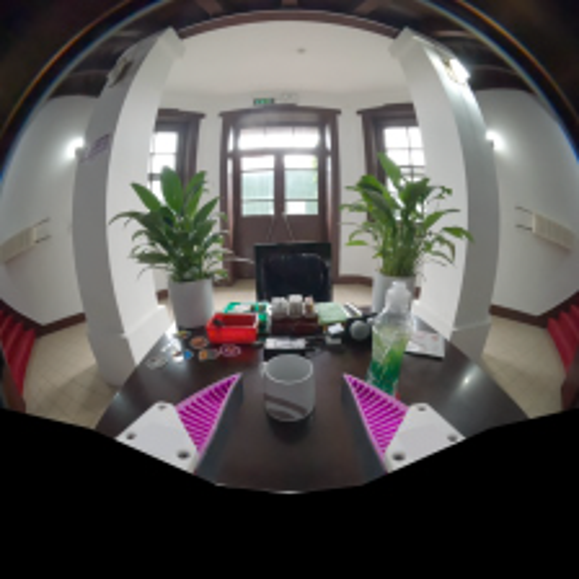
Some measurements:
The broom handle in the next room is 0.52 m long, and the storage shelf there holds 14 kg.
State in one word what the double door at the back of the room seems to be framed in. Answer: Wood
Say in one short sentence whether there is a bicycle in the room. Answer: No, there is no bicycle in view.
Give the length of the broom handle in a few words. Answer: 0.52 m
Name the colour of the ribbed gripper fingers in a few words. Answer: Bright magenta-purple
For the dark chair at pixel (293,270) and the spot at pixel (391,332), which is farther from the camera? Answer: The dark chair.
